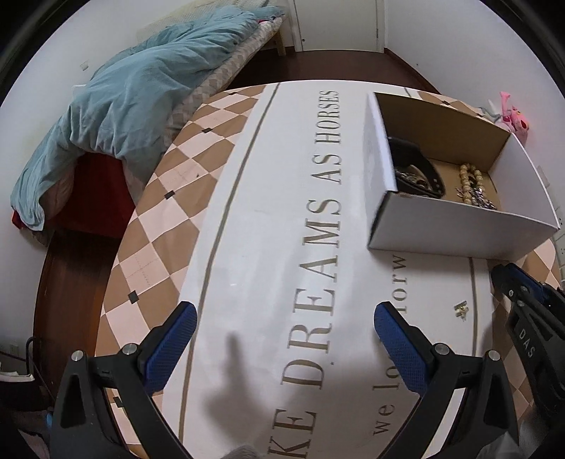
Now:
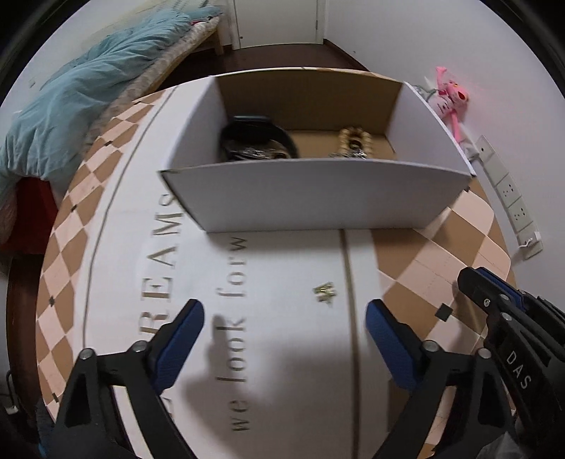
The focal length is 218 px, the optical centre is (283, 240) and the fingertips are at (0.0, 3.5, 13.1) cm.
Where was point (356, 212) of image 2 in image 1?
[484, 247]
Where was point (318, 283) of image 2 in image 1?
[457, 301]
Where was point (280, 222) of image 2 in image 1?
[437, 247]
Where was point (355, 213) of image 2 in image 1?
[483, 248]
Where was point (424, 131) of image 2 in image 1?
[526, 181]
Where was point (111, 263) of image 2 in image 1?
[244, 267]
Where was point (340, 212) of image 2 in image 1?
[475, 246]
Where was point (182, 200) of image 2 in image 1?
[379, 219]
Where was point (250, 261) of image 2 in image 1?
[409, 279]
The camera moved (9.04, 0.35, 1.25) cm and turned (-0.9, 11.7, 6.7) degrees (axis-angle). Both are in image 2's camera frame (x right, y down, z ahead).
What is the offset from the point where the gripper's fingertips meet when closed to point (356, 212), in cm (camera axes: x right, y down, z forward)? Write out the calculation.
Match in image 1: (484, 247)
Lens distortion: too large to triangulate
Depth ≈ 13.3 cm
Right of the camera ≈ 4.7 cm
Down from the camera ≈ -1.8 cm
Offset = (right, down, depth) - fingertips = (4.7, -1.8, 13.3) - (0.0, 3.5, 13.1) = (4.7, -5.3, 0.2) cm
If I closed now, would that point be between the fingertips? no
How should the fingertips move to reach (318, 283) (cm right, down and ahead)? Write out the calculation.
Match in image 1: (457, 301)
Lens distortion: too large to triangulate
Depth ≈ 13.9 cm
Right of the camera = (x - centre x) × depth / focal length = (318 - 283) × 13.9 / 218 = 2.2 cm
Down from the camera = (y - centre y) × depth / focal length = (283 - 240) × 13.9 / 218 = 2.7 cm
Offset = (right, down, depth) - fingertips = (2.2, 2.7, 13.9) - (0.0, 3.5, 13.1) = (2.2, -0.8, 0.8) cm
If I closed now, would that point be between the fingertips? maybe
